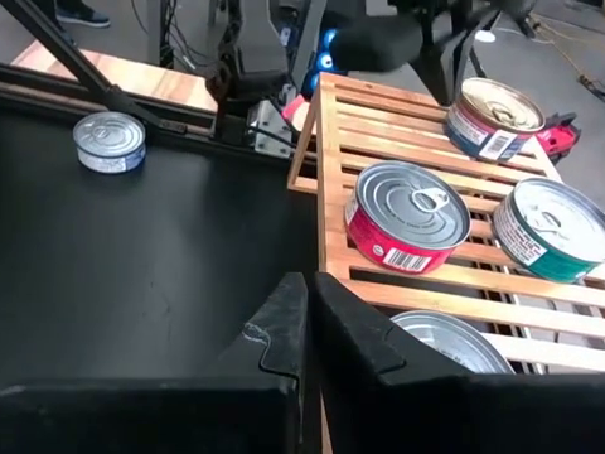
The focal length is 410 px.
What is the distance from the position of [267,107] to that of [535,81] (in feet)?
10.91

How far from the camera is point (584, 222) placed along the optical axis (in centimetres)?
33.5

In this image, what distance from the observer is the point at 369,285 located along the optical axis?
0.28 meters

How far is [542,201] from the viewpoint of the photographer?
34.1 cm

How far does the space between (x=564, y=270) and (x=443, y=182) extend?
4.28 inches

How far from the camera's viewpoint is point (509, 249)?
1.081ft

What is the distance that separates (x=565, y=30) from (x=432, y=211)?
4.75 meters

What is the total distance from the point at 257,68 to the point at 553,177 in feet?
1.11

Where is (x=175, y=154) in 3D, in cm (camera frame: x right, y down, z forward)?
(-17.6, -10.0, 55.8)

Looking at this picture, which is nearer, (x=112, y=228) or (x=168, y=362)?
(x=168, y=362)

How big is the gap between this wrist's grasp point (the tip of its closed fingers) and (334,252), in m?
0.18

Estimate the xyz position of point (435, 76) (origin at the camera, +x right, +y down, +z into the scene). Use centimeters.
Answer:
(10.9, -12.4, 34.3)

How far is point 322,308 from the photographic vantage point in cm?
8.8

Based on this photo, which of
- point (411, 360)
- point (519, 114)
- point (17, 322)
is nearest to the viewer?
point (411, 360)

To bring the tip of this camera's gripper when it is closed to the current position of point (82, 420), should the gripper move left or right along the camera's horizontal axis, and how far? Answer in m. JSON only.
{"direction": "left", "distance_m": 0.022}

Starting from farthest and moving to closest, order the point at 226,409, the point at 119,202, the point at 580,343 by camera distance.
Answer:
the point at 119,202 → the point at 580,343 → the point at 226,409

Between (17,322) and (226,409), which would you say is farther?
(17,322)

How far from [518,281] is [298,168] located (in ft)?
1.01

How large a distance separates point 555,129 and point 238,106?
179.4 centimetres

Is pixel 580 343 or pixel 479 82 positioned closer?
pixel 580 343

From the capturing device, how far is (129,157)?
1.638 feet

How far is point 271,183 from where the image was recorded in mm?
568

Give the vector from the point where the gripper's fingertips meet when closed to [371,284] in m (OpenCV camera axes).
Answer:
(0.042, 0.021, 0.171)

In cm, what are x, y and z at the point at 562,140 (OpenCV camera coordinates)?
(113.1, -37.7, 184.6)

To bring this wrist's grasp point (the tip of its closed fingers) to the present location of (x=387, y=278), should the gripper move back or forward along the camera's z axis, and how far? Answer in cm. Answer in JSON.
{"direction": "forward", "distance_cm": 19.7}

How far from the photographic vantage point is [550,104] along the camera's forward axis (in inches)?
118.02

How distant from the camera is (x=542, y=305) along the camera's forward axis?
12.54 inches
